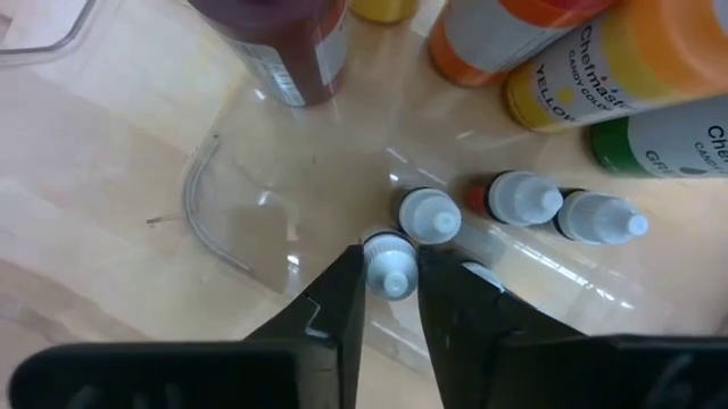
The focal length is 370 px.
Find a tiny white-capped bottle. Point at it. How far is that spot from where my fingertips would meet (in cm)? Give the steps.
Where the fingertips would meet: at (397, 267), depth ~ 10.9 cm
Tiny white-capped bottle: at (519, 200), depth ~ 11.2 cm
Ahead = object depth - fingertip depth = 11.2 - 10.9 = 0.3 cm
Right of the fingertips ~ 3.7 cm
Down from the fingertips ~ -2.0 cm
Total distance = sqrt(ahead**2 + right**2 + down**2) = sqrt(0.3**2 + 3.7**2 + (-2.0)**2) = 4.2 cm
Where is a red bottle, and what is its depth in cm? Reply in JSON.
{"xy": [284, 33], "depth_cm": 7.7}
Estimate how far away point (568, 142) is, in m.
0.154
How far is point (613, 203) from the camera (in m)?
0.111
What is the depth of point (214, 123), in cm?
14.7
